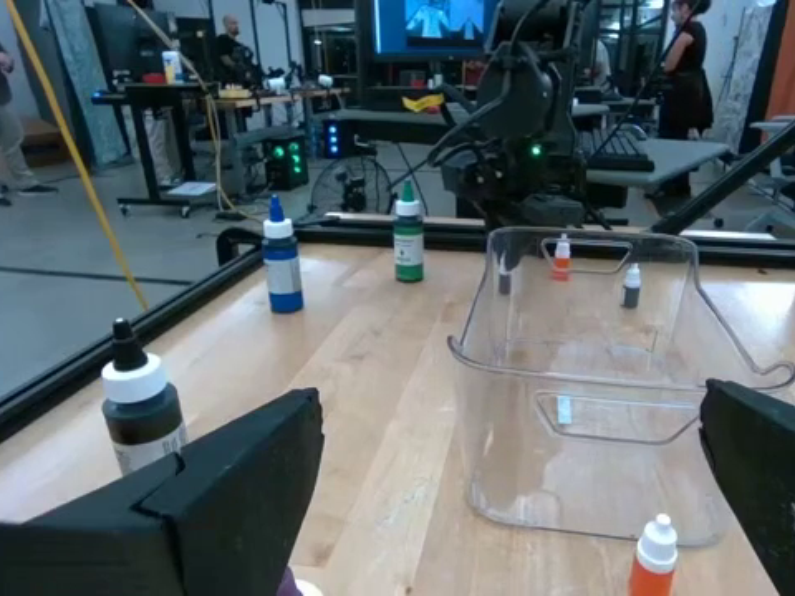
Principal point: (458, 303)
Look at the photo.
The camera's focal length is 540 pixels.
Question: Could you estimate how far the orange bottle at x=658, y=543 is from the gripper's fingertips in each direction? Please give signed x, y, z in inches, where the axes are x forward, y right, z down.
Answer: (4.9, 3.1, 3.4)

